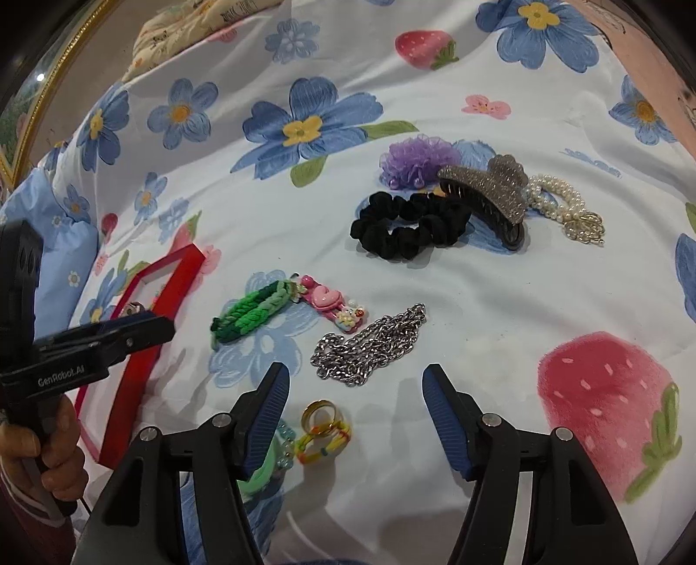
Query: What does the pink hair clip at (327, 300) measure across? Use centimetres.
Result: Approx. 2.0 centimetres
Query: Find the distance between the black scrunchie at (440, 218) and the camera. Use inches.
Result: Approx. 6.6 inches
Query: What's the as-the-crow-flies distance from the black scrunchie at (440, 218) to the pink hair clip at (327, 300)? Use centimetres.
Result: Approx. 9.4 centimetres
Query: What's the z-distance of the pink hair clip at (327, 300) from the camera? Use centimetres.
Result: Approx. 18.0 centimetres
